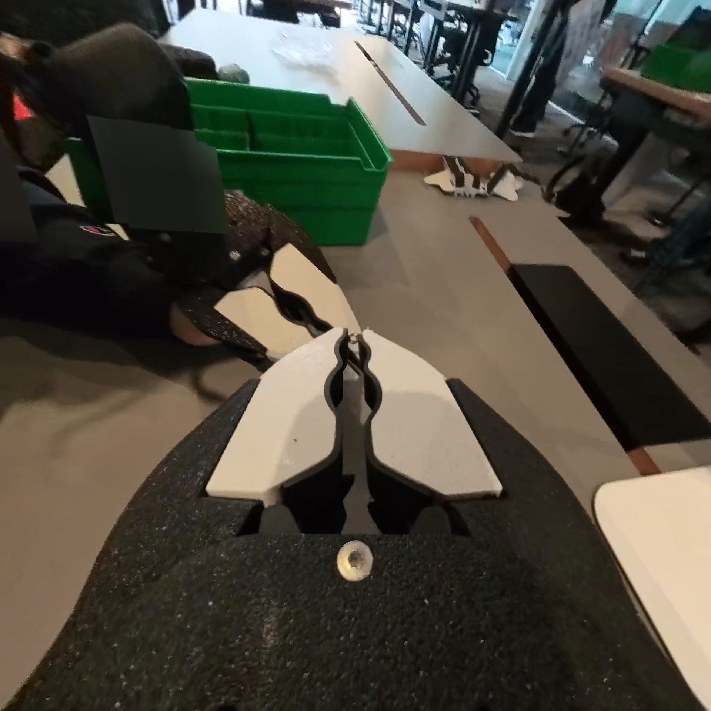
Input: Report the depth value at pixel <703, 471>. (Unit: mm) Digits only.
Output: 251
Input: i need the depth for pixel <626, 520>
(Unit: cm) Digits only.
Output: 21.9
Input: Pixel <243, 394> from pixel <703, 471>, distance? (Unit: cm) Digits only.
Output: 37.5
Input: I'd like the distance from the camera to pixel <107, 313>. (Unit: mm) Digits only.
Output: 229
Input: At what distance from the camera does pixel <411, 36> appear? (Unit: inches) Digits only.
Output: 154.0
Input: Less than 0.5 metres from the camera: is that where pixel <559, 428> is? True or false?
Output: True.
